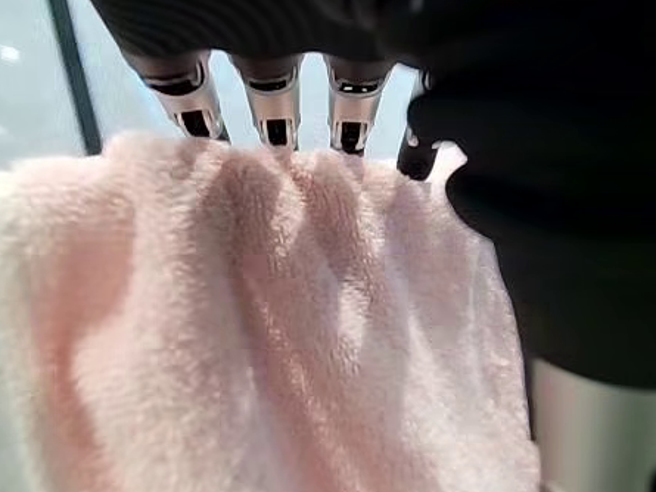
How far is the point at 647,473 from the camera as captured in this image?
8.2 centimetres

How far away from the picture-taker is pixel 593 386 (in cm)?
7.8

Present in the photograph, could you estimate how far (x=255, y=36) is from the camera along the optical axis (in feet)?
0.30

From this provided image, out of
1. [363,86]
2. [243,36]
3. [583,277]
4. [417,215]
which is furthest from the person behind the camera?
[417,215]

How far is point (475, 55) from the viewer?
2.41 inches

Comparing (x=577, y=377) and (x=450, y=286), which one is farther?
(x=450, y=286)

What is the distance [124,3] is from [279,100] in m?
0.05

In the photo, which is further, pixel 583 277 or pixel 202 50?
pixel 202 50

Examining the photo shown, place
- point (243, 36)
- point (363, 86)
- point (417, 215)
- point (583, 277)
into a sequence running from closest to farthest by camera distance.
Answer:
point (583, 277)
point (243, 36)
point (363, 86)
point (417, 215)

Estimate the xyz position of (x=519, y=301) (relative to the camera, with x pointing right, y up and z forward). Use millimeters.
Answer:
(33, -10, 80)

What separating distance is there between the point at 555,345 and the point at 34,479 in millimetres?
143

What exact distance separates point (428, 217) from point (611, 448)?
0.319 feet

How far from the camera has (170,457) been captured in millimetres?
133

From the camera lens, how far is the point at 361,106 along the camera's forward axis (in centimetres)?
13.5

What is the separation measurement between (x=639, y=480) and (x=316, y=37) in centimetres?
10.4

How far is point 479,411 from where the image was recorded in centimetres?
19.2

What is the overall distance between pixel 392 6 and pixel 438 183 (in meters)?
0.10

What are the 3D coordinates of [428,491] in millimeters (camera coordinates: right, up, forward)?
(39, -95, 175)

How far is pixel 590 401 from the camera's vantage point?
0.08 m

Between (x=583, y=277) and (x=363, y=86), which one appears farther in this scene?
(x=363, y=86)

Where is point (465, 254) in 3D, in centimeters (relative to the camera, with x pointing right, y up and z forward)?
(5.2, -0.3, 17.5)

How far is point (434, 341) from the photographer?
18.5 centimetres

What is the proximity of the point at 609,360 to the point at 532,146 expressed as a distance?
3.8cm
